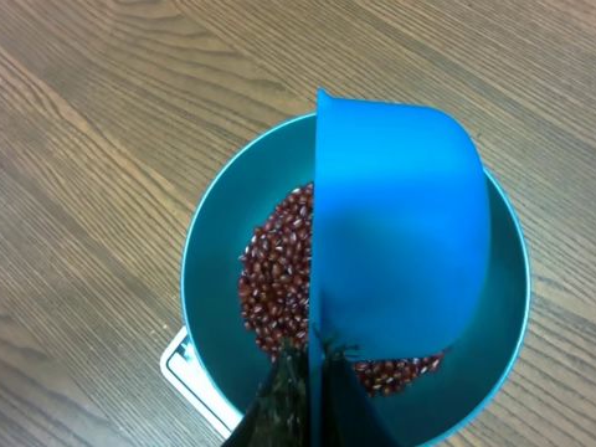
Query: Measured horizontally, which side edge of the photo is a longer distance from the bowl at (445,397): right or left?
A. left B. right
Result: A
Query: Would lifting the small blue scoop at (401,204) straight up in the picture leave it on the left side of the image?
A. no B. yes
Result: A
Query: After spinning the image half a turn, is the bowl at (445,397) on the right-hand side?
A. no B. yes
Result: A
